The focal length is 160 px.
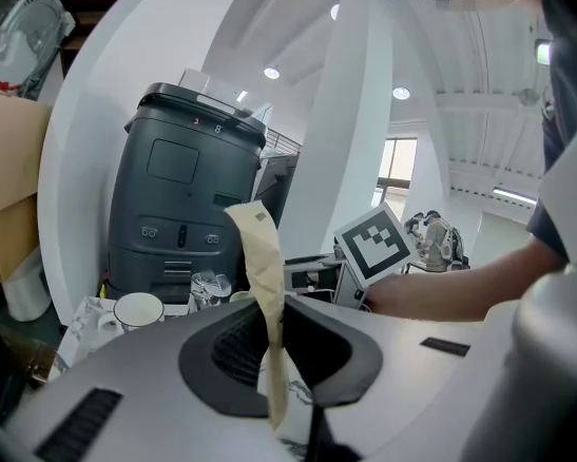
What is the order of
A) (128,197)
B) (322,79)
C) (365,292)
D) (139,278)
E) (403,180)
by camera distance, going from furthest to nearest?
(403,180) → (322,79) → (139,278) → (128,197) → (365,292)

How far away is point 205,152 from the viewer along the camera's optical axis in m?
0.455

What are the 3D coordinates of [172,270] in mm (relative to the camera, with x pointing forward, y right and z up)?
(502, -428, -156)

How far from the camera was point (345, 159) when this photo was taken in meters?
0.413

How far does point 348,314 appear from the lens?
3.15 inches

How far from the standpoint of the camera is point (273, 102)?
14.541 feet

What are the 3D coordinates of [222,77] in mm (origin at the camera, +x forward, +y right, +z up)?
(3325, -1927, 4649)

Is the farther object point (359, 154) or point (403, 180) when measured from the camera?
point (403, 180)

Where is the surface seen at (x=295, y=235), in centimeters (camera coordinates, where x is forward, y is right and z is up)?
(55.5, 2.6, -1.7)

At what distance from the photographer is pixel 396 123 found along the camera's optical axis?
13.943 ft

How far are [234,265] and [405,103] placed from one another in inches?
234.27

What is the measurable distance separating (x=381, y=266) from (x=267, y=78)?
248.40 inches

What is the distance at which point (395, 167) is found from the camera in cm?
485.1

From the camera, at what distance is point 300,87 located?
4129 mm

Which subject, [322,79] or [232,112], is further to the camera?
[322,79]

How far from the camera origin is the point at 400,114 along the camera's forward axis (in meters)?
3.787

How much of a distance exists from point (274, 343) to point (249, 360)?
2.2 centimetres

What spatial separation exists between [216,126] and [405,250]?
60.6 cm

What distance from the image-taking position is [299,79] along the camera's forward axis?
3.828 meters

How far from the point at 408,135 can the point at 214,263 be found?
6472 millimetres

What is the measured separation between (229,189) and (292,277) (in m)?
0.476

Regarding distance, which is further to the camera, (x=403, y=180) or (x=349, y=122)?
(x=403, y=180)

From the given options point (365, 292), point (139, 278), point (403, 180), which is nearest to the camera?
point (365, 292)
